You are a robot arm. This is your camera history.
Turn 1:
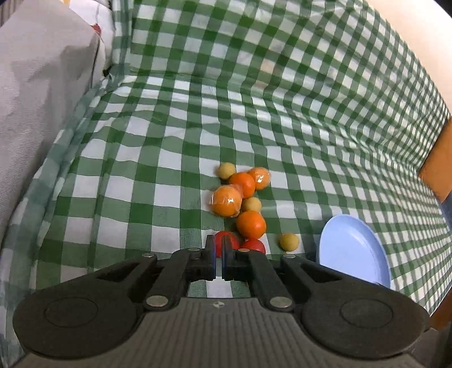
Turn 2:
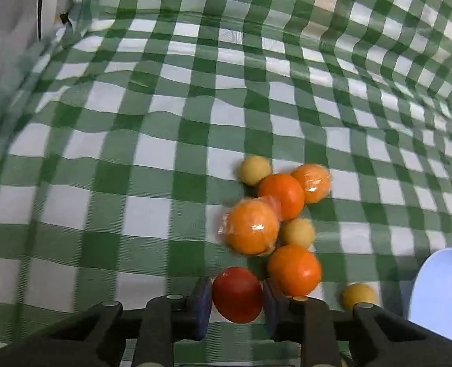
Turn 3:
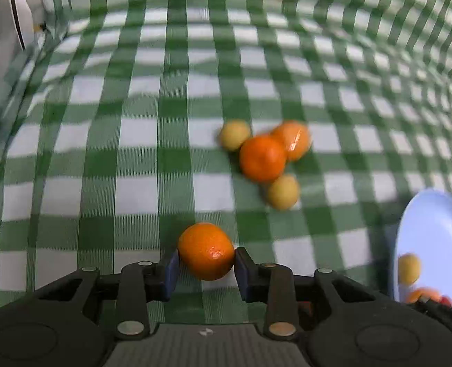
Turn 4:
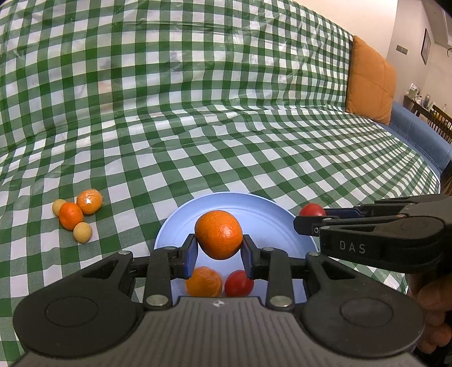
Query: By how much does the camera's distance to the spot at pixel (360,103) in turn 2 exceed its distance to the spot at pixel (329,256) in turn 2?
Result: 13.3 centimeters.
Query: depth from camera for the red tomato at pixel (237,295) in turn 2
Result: 13.7 centimeters.
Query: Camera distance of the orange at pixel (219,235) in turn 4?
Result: 13.4 centimeters.
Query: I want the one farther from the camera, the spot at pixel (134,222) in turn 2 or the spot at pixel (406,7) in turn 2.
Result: The spot at pixel (406,7) in turn 2.
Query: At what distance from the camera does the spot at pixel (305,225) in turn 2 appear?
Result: 22.2 centimeters.
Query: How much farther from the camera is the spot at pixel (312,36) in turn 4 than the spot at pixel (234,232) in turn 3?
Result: 41.3 centimeters.
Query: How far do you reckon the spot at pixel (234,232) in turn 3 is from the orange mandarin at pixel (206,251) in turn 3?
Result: 6.1 centimeters.
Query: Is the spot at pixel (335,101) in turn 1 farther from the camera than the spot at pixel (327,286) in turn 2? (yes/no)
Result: Yes.
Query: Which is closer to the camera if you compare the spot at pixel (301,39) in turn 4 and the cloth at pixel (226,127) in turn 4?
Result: The cloth at pixel (226,127) in turn 4.
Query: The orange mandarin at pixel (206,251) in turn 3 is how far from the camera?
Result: 13.3 centimeters.
